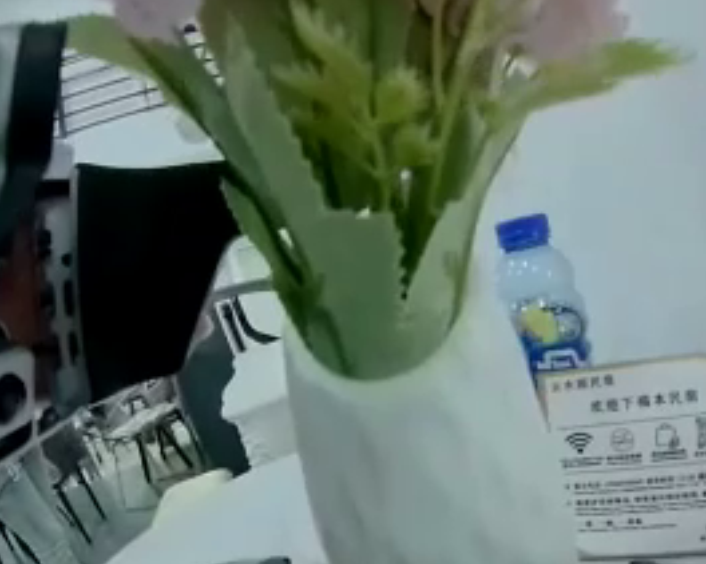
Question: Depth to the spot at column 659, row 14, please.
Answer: 24.1 cm

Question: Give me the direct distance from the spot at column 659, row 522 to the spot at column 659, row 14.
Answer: 37.3 cm

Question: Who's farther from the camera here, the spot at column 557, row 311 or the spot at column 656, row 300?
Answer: the spot at column 656, row 300

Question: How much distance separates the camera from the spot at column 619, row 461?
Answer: 18.0 cm

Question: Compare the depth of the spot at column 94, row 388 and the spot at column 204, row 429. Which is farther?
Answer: the spot at column 204, row 429

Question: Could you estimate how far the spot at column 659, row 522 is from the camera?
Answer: 15.8 cm

